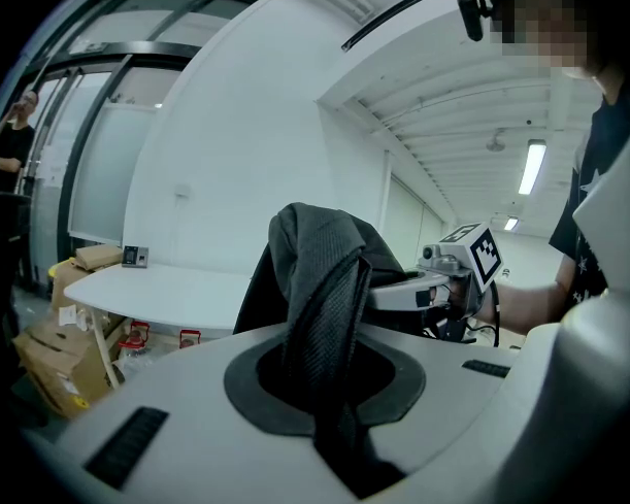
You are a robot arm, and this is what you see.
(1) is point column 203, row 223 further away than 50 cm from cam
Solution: yes
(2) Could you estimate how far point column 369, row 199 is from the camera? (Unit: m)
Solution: It's roughly 1.711 m from the lens.
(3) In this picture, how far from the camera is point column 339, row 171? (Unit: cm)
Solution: Close to 141.8 cm.
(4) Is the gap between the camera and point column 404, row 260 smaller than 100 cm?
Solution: no
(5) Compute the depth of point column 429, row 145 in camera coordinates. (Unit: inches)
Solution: Estimated at 61.5 in.
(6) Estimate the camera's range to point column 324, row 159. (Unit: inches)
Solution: 51.3 in or so.
